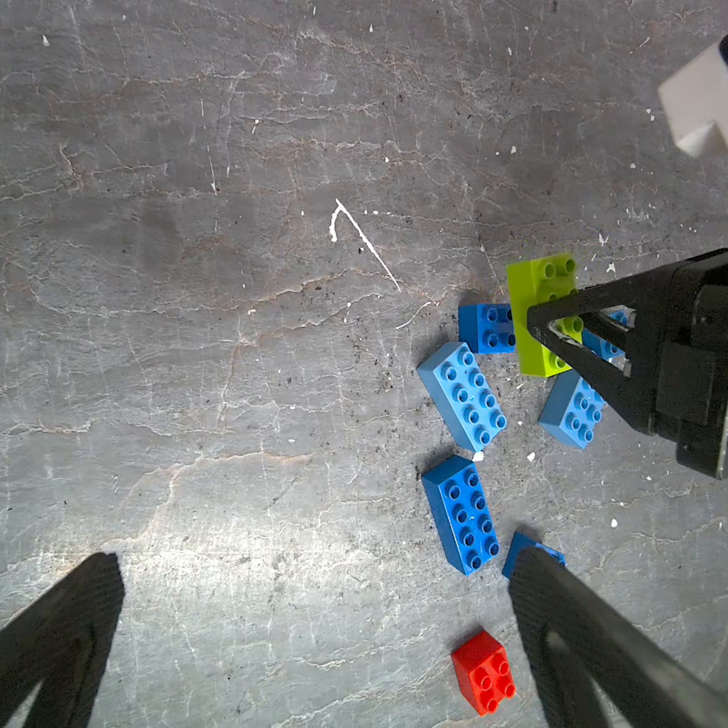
### Does the width of the small blue brick at (452, 483) fall short of 20 millimeters?
A) Yes
B) No
B) No

### Left or right: in which direction does the lime-green long lego brick at (541, 279) need to move to be horizontally centred, with the camera kept still?
A) left
B) right
A) left

### Tell me: right or left, which way does the blue square studded brick at (484, 320) have to move to be centred across the width of the photo?
A) right
B) left
B) left

